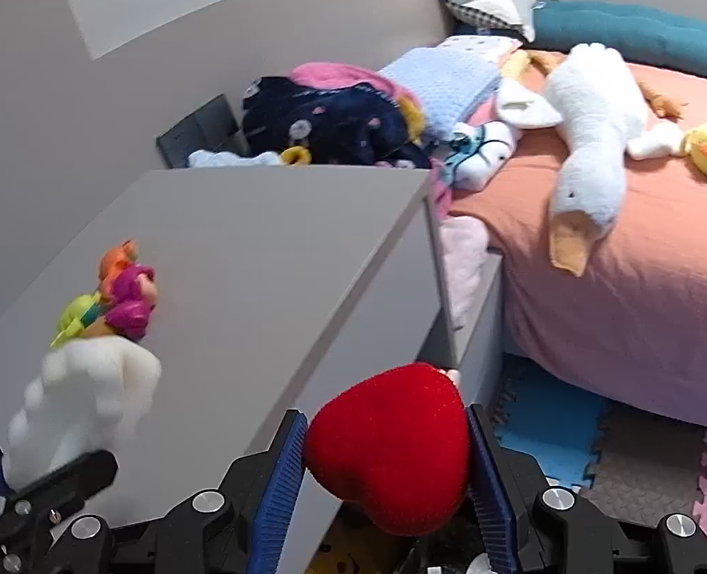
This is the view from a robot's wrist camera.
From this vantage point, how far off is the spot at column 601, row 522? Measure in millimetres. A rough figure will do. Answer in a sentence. From the viewpoint of this photo, the spot at column 601, row 522 is 58mm away.
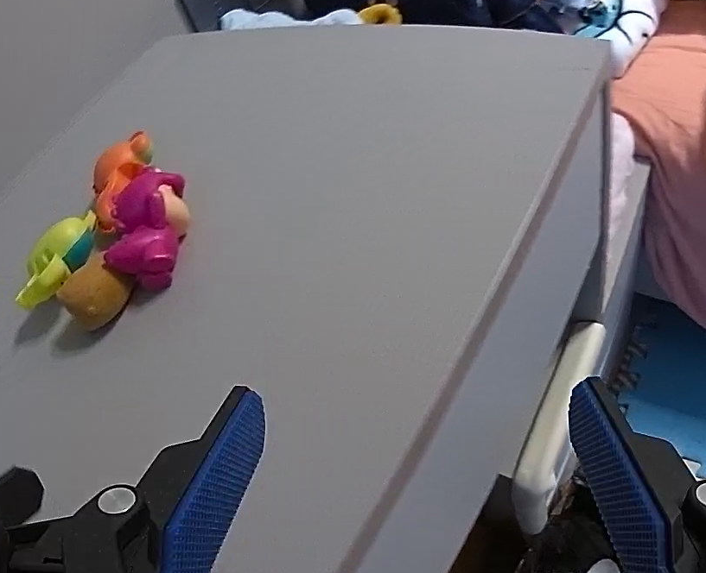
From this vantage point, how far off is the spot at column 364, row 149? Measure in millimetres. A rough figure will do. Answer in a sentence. From the viewpoint of this photo, the spot at column 364, row 149 is 282mm away.
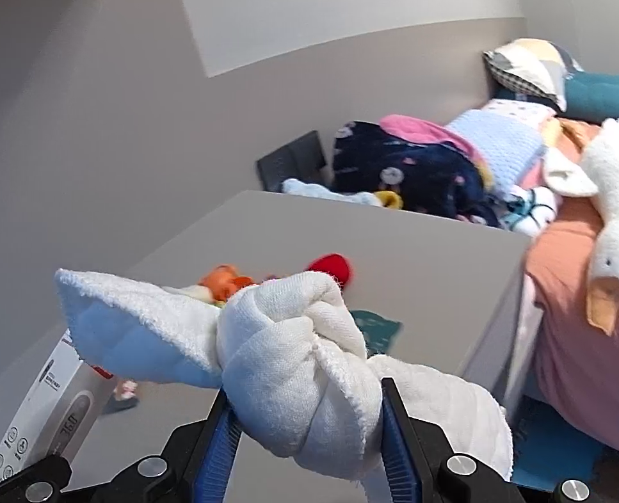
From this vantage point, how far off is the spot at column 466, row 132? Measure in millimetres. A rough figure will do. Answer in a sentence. From the viewpoint of this photo, the spot at column 466, row 132 is 993mm away.
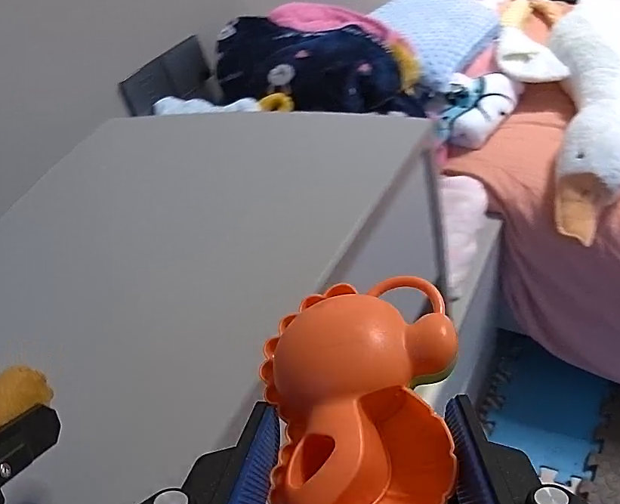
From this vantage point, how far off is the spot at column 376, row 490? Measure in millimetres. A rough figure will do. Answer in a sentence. From the viewpoint of this photo, the spot at column 376, row 490 is 93mm away.
